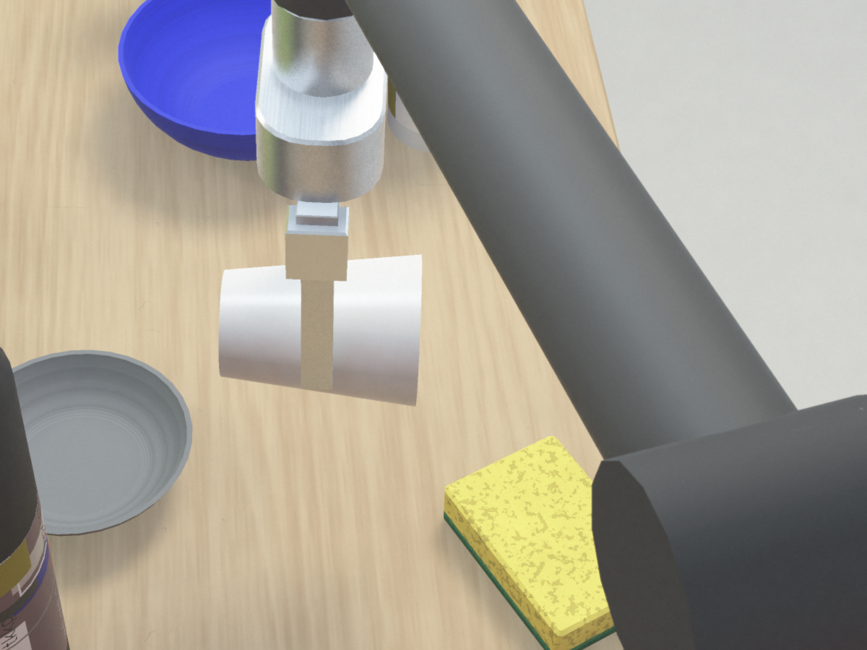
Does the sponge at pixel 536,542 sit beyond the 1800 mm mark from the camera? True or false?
False.
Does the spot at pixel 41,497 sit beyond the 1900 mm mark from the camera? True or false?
False.
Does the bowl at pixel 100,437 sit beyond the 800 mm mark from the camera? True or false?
True.
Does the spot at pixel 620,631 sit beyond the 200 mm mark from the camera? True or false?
True.
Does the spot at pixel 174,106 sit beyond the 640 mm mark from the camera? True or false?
True.
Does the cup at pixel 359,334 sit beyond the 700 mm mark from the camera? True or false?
True.
